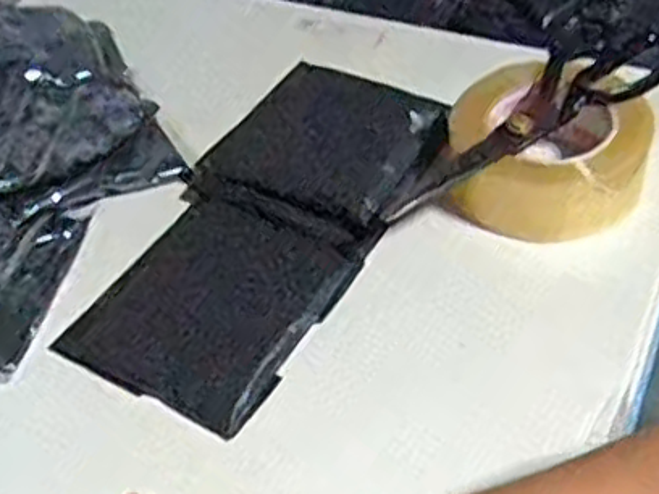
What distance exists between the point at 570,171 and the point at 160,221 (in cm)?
27.0

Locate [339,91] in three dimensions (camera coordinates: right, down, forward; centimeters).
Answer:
(0.8, -11.3, 68.0)

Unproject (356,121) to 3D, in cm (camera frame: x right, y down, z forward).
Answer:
(1.8, -8.7, 65.2)

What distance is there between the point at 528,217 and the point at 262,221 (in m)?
0.17

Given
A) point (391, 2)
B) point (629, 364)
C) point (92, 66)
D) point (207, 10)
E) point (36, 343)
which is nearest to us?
point (629, 364)

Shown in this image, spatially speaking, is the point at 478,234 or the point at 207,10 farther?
the point at 207,10

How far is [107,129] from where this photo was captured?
669 mm

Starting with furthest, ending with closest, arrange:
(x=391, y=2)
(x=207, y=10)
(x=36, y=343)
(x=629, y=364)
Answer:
(x=391, y=2)
(x=207, y=10)
(x=36, y=343)
(x=629, y=364)

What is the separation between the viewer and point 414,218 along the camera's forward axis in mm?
591

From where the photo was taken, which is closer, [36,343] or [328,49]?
[36,343]

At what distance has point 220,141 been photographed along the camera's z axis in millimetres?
677

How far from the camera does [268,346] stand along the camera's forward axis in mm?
544

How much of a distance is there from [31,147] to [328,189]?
201 millimetres

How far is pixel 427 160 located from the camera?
1.989 ft

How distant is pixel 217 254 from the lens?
1.997ft

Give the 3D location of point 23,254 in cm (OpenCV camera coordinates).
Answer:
(-19.5, 0.5, 59.6)

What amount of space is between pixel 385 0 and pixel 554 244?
586mm

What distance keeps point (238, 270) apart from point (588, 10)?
724 mm

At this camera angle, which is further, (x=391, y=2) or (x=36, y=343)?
(x=391, y=2)

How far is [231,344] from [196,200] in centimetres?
13.3

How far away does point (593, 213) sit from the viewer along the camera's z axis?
0.58 m

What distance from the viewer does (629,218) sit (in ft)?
1.94

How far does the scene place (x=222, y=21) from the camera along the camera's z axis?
2.628 feet
